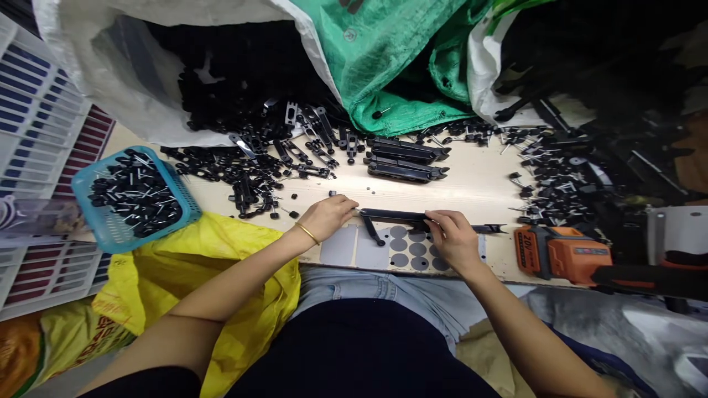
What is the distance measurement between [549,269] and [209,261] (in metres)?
0.707

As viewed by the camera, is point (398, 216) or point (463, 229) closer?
point (463, 229)

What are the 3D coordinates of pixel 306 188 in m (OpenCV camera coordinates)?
(-0.101, -0.037, 0.378)

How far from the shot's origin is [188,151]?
39.7 cm

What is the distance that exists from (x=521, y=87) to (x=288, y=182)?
1.906 feet

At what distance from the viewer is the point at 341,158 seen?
0.380 meters

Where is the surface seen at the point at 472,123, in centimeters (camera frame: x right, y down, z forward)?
(25.2, -21.6, 36.3)

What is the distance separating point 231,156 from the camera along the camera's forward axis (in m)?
0.388

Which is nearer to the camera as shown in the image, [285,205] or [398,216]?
[398,216]

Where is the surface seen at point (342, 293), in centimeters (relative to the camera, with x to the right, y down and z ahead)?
(-1.8, 21.5, 30.9)

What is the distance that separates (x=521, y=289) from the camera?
382 millimetres

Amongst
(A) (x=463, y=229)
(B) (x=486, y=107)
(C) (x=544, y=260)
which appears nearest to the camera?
(A) (x=463, y=229)

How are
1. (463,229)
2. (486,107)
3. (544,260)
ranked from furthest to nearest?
(486,107)
(544,260)
(463,229)

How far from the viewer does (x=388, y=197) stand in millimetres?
361

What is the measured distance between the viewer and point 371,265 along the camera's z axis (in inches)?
13.50

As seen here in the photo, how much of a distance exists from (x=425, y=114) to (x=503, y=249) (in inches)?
15.33

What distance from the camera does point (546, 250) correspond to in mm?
287

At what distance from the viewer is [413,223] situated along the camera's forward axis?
1.094ft

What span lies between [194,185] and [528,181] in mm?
720

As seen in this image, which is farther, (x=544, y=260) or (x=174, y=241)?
(x=174, y=241)

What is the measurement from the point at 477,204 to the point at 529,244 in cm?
12.0

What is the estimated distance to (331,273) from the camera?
1.303 ft

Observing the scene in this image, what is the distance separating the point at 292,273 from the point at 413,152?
381mm
